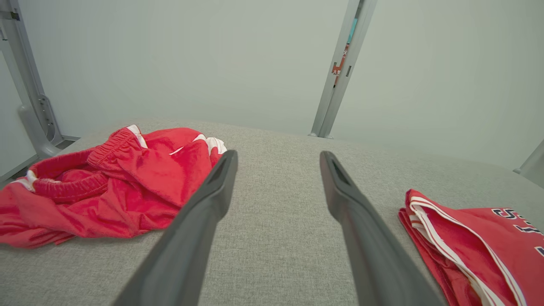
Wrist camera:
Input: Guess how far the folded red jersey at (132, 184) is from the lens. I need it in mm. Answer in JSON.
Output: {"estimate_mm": 226}
